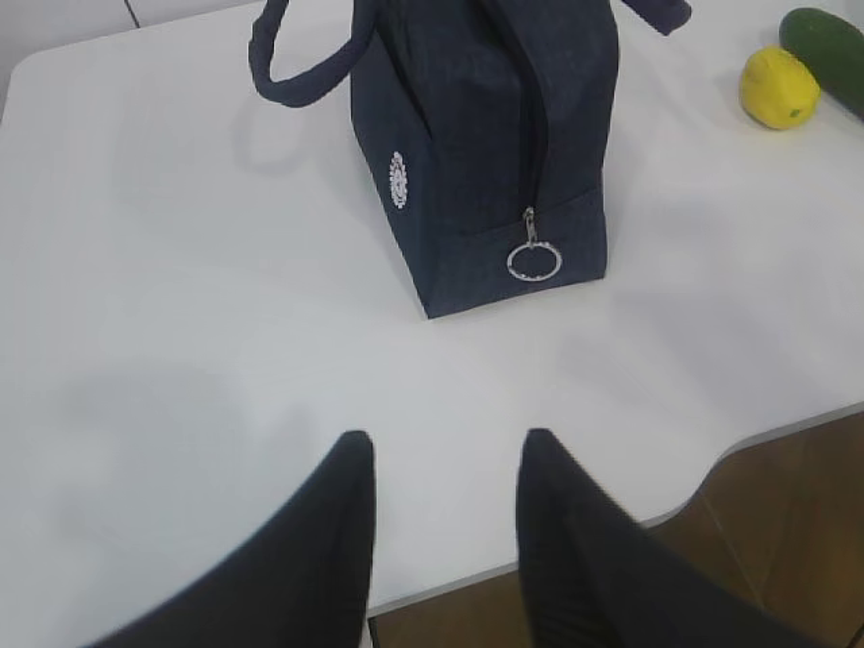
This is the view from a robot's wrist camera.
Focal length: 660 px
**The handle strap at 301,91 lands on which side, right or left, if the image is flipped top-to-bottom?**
left

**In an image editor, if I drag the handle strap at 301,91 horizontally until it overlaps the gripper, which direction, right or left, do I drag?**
right

